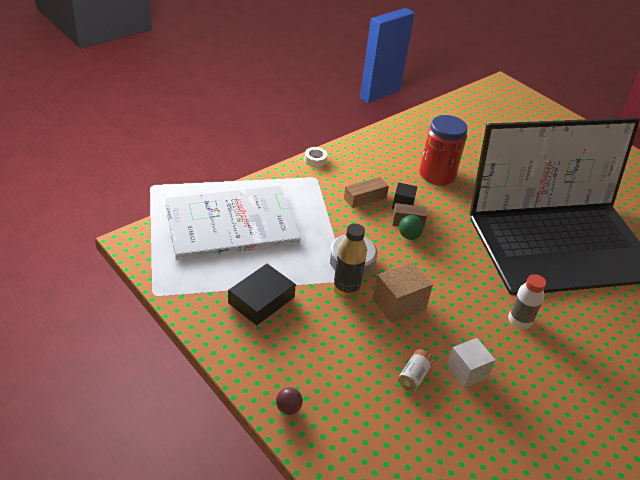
camera range to the spot at pixel 201,90 = 3.0 m
depth of the box at pixel 261,294 = 1.2 m
true distance the cube at pixel 470,362 to the box at pixel 261,294 = 0.4 m
the spot at pixel 502,43 or the cube at pixel 470,362 farther away = the spot at pixel 502,43
farther one between the spot at pixel 186,252 and the spot at pixel 411,137 = the spot at pixel 411,137
the spot at pixel 110,2 distance from lens = 3.1 m
which farther the spot at pixel 232,186 vs the spot at pixel 406,384 = the spot at pixel 232,186
